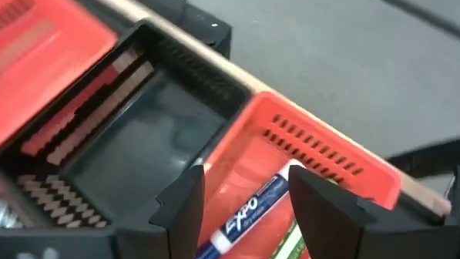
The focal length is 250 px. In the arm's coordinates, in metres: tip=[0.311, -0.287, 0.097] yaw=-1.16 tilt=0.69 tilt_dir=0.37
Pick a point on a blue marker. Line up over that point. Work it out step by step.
Blue marker: pixel (262, 202)
Going straight down, the gripper lands at: (230, 193)
Offset right in the picture ≈ 0.024 m
Offset up in the picture ≈ -0.007 m
Picture right, in the arm's axes = (cos(yaw), sin(yaw)) = (cos(-1.16), sin(-1.16)) = (0.399, -0.917)
Picture up, in the arm's axes = (-sin(yaw), cos(yaw)) = (0.917, 0.399)
Move = offset right × picture right + offset up × picture up = 0.024 × (0.399, -0.917) + (-0.007) × (0.917, 0.399) = (0.003, -0.025) m
Target = tip + move = (0.311, -0.287) + (0.003, -0.025) = (0.314, -0.312) m
Distance to move = √(0.003² + (-0.025)²) = 0.025 m
Lined up before the move (within 0.02 m)? 0.025 ≥ 0.02, so no
